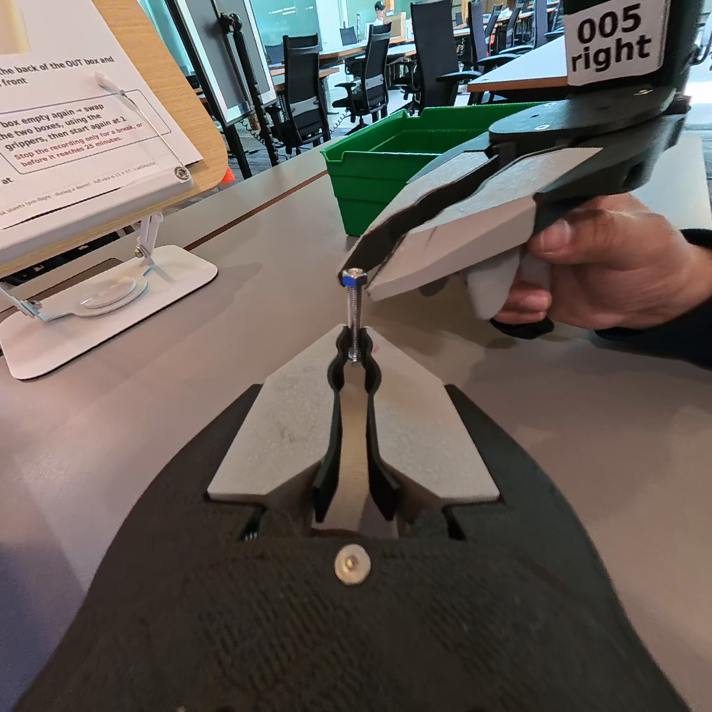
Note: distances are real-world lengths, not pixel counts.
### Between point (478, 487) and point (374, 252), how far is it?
9.8 centimeters

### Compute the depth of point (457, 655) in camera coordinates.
4.1 centimeters

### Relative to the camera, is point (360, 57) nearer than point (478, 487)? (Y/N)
N

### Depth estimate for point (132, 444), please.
22.3 centimeters

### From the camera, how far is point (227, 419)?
8.2 centimeters

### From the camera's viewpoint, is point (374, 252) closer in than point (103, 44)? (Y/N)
Y

